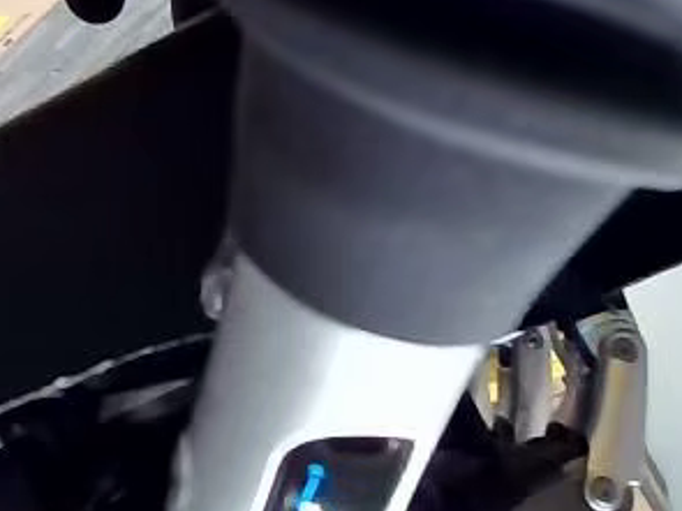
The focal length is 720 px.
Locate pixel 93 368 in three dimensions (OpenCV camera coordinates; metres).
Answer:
(-0.044, 0.020, 0.124)

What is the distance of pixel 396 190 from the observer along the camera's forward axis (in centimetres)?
7.8

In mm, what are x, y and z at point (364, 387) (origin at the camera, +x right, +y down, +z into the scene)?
(3, 18, 101)

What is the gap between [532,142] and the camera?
0.066 m

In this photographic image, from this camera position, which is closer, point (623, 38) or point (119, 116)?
point (623, 38)

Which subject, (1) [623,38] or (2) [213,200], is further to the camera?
(2) [213,200]

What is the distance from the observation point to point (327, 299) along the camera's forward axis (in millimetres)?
92

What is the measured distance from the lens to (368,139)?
2.90 inches

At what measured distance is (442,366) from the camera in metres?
0.100

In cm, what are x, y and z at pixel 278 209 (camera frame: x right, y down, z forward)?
(-0.8, -0.6, 8.6)

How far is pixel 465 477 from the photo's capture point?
19.4 centimetres

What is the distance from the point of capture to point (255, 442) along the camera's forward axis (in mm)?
111

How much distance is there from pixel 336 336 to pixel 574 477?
124 mm

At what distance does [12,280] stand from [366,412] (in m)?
0.071

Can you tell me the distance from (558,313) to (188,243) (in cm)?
11.6

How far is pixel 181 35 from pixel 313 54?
0.072 m

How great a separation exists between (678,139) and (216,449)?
0.084m

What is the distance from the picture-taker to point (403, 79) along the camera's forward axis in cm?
6.6

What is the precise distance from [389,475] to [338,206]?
54mm

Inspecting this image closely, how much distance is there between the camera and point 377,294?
0.090 meters
